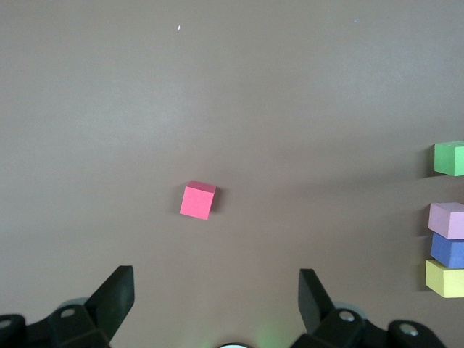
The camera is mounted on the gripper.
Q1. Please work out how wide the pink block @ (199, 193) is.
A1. 0.058 m.

